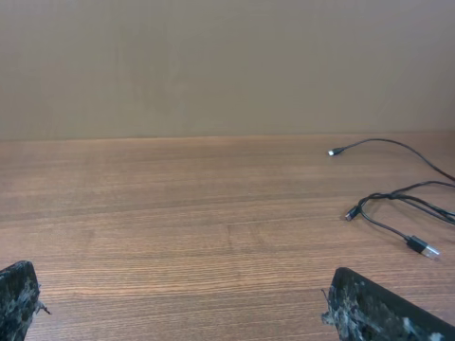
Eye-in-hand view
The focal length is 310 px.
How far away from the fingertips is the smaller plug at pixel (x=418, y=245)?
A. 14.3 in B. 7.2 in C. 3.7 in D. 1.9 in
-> A
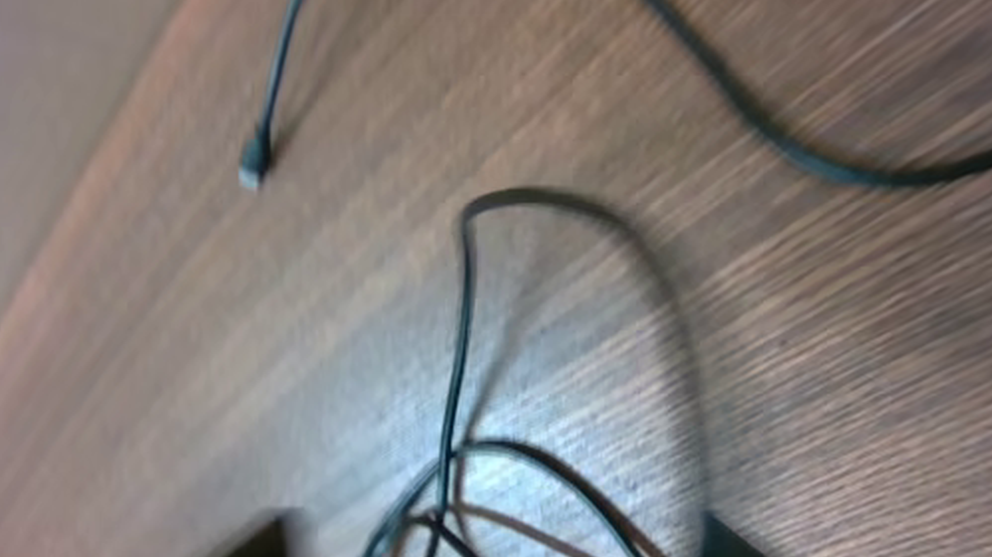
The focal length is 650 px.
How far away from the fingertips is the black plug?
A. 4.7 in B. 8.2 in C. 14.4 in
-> B
